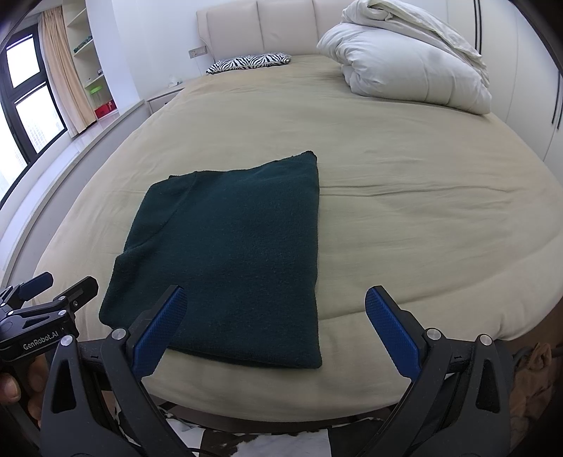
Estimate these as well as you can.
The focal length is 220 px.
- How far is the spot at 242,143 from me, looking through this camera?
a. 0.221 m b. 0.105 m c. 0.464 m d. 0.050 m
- c. 0.464 m
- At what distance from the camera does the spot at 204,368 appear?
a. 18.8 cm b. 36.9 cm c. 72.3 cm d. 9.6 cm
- a. 18.8 cm
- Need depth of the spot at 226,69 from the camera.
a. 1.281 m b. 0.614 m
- a. 1.281 m
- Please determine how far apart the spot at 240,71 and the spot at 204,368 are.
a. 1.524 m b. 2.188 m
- a. 1.524 m
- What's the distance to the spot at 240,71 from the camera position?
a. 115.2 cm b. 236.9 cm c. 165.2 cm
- a. 115.2 cm
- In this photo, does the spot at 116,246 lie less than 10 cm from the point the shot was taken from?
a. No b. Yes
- a. No
